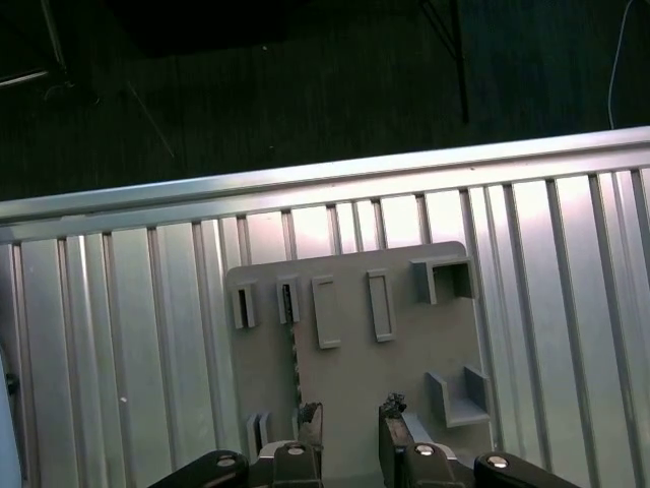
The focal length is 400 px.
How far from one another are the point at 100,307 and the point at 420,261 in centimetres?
27.9

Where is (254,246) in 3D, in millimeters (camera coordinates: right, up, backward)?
(-60, 3, -352)

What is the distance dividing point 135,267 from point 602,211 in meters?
0.42

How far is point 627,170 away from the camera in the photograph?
0.36m

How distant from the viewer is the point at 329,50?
1188 mm

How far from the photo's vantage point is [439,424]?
339 millimetres

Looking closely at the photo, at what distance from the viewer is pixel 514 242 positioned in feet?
1.18

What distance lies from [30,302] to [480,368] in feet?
1.29

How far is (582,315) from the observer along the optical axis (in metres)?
0.35

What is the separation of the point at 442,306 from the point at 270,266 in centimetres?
15.1

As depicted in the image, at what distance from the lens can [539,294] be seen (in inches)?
13.86

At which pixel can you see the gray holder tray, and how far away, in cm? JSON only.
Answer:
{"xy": [406, 367], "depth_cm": 34.1}

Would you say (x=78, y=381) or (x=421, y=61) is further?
(x=421, y=61)

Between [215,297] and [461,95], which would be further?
[461,95]

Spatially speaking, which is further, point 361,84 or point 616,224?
point 361,84

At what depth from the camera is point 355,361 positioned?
1.117 feet

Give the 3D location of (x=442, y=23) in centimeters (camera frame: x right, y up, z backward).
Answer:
(33.9, 64.3, -113.9)

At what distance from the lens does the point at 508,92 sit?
1.19 metres
